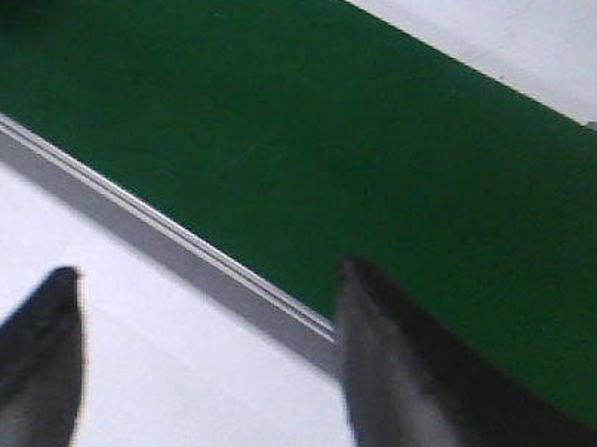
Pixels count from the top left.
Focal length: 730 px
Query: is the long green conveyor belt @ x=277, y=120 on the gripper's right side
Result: yes
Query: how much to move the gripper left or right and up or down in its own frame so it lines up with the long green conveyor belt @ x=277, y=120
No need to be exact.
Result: right: 3 centimetres, down: 5 centimetres
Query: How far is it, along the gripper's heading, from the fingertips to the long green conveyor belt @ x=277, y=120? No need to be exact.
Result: roughly 21 centimetres
